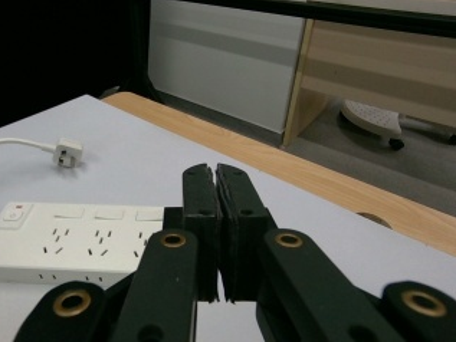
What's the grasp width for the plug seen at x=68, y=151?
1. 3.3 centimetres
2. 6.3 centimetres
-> 1
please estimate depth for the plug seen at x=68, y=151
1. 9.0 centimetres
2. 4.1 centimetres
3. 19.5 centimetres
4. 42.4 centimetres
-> 4
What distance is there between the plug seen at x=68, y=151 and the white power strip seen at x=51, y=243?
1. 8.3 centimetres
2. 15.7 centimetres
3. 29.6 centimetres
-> 2
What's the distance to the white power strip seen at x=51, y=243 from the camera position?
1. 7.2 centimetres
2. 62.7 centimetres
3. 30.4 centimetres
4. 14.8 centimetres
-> 3
